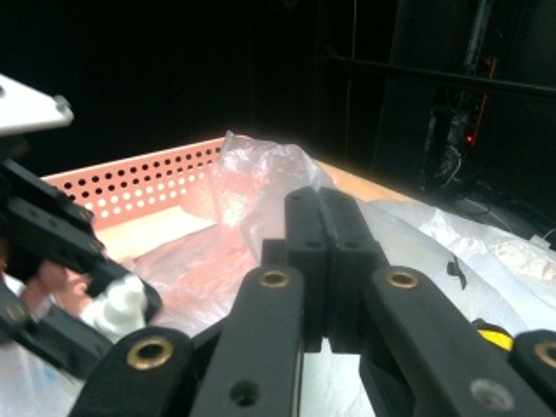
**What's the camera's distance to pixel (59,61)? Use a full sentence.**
From the viewpoint of this photo, pixel (59,61) is 98.5 cm away.

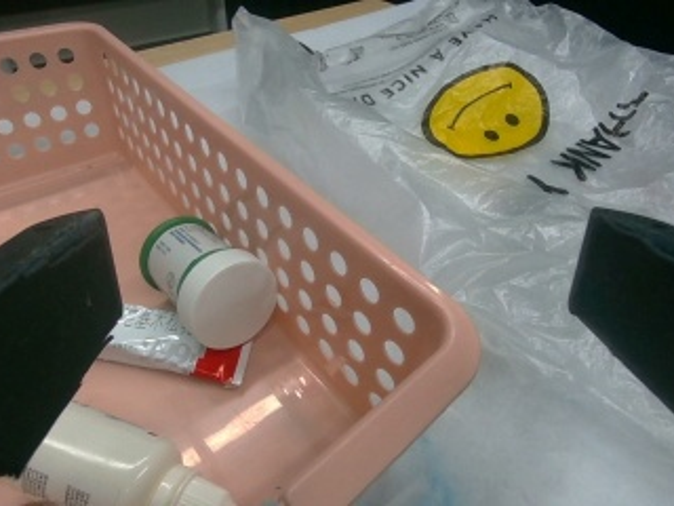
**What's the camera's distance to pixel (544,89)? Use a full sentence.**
From the viewpoint of this photo, pixel (544,89) is 39.4 cm away.

